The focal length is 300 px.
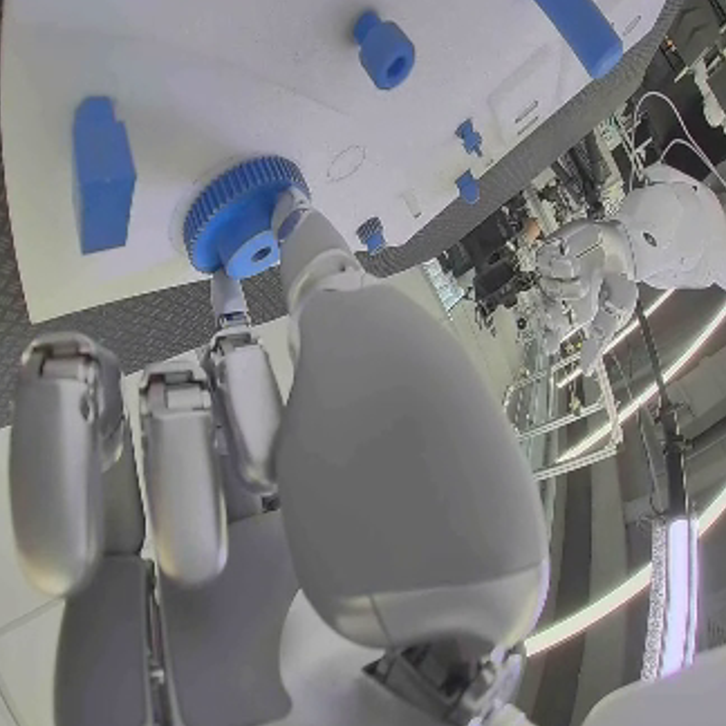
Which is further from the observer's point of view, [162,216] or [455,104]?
[455,104]

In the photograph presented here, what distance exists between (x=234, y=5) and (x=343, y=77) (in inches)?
1.84

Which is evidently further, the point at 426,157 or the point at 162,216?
the point at 426,157

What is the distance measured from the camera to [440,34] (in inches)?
3.31

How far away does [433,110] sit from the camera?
0.138 metres

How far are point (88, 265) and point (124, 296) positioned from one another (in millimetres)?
35

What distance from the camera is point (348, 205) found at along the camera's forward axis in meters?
0.186

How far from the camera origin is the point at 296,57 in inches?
2.59

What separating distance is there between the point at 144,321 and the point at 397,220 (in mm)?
226

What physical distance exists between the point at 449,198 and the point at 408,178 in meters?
0.126

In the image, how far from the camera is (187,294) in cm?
16.9

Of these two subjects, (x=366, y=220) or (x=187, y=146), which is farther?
(x=366, y=220)

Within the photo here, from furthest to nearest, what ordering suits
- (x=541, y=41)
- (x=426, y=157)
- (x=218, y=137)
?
(x=426, y=157), (x=541, y=41), (x=218, y=137)

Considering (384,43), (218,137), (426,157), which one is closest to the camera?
(384,43)

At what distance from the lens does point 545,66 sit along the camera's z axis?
0.148 meters

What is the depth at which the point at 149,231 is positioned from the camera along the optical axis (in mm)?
93

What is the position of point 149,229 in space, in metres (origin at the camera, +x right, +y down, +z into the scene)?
(-0.081, -0.040, 0.092)

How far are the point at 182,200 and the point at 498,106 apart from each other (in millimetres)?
200

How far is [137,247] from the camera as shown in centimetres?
9.6

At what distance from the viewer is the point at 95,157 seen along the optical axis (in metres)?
0.039

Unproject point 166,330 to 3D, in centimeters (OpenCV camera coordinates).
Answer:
(-14.3, -1.7, 19.1)

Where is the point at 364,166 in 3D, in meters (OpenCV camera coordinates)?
(0.003, -0.087, 0.155)

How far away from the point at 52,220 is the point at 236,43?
7.2cm
